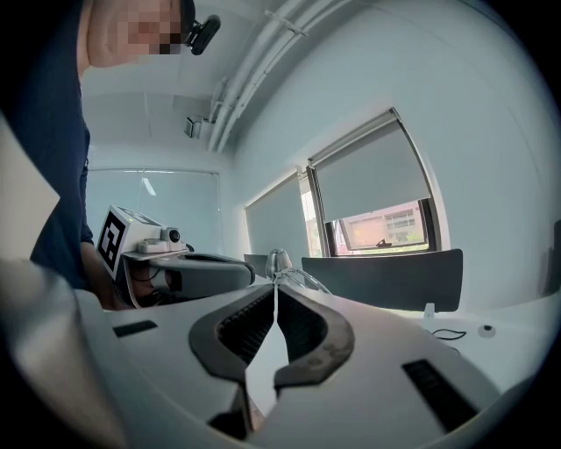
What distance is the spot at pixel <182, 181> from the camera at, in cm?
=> ~168 centimeters.
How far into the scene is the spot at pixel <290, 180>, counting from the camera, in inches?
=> ~48 inches.
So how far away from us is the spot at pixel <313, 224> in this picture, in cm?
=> ~109 centimeters.
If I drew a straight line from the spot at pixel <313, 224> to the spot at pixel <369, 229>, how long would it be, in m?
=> ~0.49 meters.
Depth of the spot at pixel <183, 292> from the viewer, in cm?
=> ~9 centimeters.
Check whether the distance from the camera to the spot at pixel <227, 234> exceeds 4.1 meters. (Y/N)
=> N.
